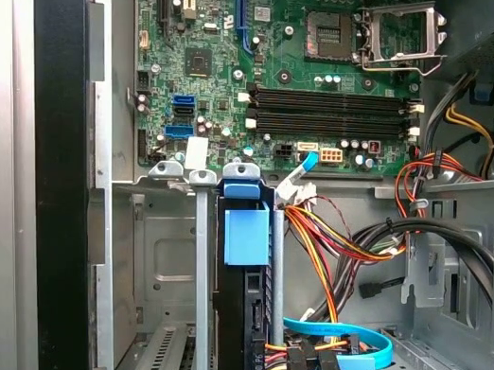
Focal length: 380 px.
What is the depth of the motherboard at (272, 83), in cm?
32.4
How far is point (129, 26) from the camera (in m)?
0.276
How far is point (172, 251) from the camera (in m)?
0.322
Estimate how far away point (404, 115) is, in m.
0.330
